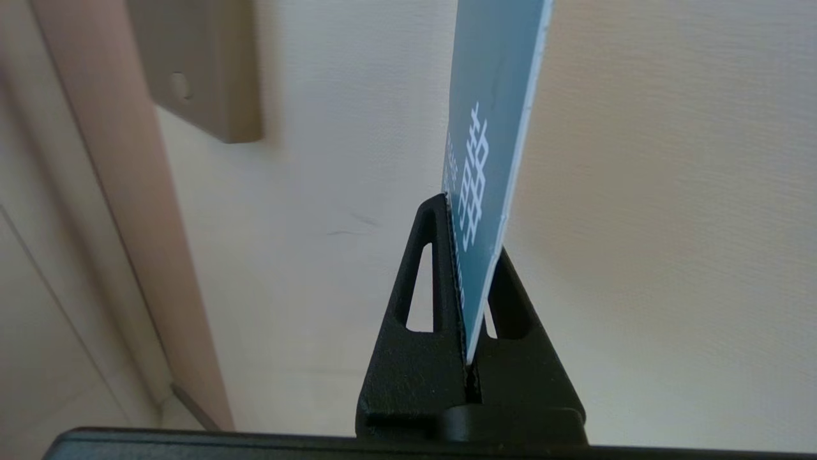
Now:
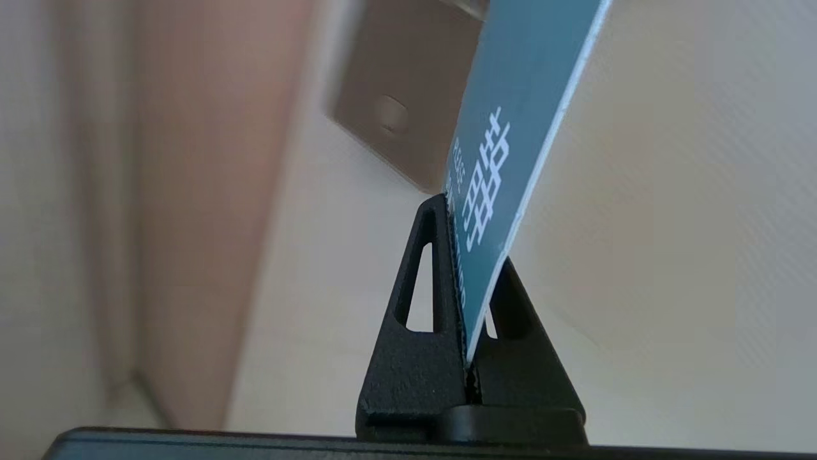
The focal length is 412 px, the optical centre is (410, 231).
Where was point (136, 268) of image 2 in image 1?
[139, 292]
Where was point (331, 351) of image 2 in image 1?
[256, 308]
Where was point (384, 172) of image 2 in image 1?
[216, 138]
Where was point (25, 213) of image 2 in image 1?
[19, 261]
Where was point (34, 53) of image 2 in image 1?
out of view
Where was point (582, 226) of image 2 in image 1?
[330, 132]
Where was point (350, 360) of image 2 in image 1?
[268, 311]
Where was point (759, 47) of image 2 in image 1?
out of view
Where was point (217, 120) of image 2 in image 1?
[135, 139]
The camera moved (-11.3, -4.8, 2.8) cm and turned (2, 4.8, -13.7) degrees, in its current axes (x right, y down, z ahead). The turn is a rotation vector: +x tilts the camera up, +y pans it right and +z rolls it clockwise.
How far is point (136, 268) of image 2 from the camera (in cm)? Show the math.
In image 1: (139, 292)
Lens distortion: small
Corrected for the turn = (139, 292) rotated by (-2, -4.8, 13.7) degrees = (77, 236)
Disparity in x = 77 − 136 = -59 px
Pixels from centre = 77 − 410 = -333 px
Depth = (focal length × move right − pixels from centre × move ahead) / disparity = (412 × (-11.3) − (-333) × 2.8) / (-59) = (-4655.6 − (-932.4)) / (-59) = -3723.2 / (-59) = 63.1 cm
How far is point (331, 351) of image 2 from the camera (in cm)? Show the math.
In image 1: (256, 308)
Lens distortion: small
Corrected for the turn = (256, 308) rotated by (-2, -4.8, 13.7) degrees = (198, 281)
Disparity in x = 198 − 331 = -133 px
Pixels from centre = 198 − 410 = -212 px
Depth = (focal length × move right − pixels from centre × move ahead) / disparity = (412 × (-11.3) − (-212) × 2.8) / (-133) = (-4655.6 − (-593.6)) / (-133) = -4062 / (-133) = 30.5 cm
